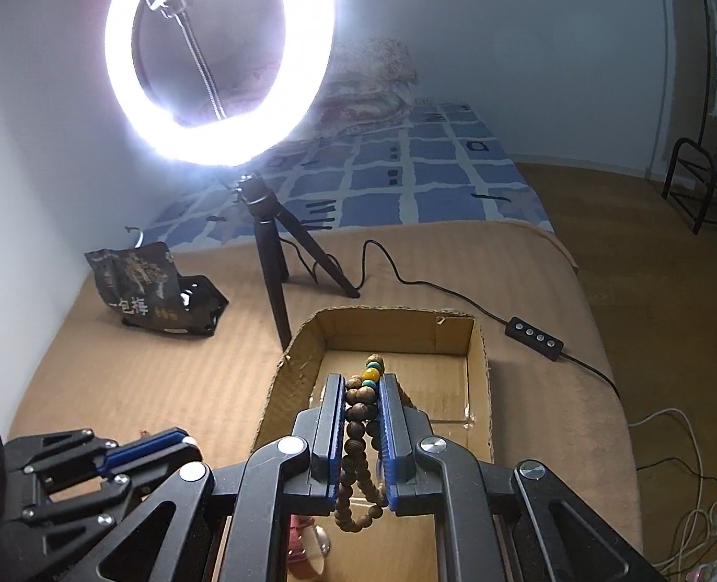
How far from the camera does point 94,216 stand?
1.968 feet

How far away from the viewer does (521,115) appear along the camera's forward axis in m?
1.22

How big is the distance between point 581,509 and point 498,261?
1.357ft

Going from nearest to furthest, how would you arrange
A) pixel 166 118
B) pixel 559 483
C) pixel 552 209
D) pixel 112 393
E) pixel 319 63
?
pixel 559 483 < pixel 319 63 < pixel 166 118 < pixel 112 393 < pixel 552 209

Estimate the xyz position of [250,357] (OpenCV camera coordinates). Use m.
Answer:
(-0.132, 0.081, 0.370)

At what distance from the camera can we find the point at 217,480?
6.6cm

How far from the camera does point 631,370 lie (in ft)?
1.85

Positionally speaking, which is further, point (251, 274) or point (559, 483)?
point (251, 274)

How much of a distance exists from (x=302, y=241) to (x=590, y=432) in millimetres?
368

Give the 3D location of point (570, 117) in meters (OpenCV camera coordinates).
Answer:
(1.035, -0.861, 1.151)

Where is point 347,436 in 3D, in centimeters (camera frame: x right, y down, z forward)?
(-0.4, 5.2, 10.7)

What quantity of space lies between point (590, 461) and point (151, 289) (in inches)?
21.91

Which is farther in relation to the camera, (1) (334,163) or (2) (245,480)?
(1) (334,163)

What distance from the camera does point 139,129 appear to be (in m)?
0.26

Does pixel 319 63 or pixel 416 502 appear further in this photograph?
pixel 319 63

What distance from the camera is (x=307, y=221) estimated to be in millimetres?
598

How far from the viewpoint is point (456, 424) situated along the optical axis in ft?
0.87

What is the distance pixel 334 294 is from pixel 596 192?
1412 mm

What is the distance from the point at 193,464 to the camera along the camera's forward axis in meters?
0.07

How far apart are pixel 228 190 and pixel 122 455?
2.650 feet

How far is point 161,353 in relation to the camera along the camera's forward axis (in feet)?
1.30

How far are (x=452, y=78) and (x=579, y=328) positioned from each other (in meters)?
1.31

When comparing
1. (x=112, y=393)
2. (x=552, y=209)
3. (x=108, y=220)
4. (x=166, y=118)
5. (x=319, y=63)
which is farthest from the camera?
(x=552, y=209)
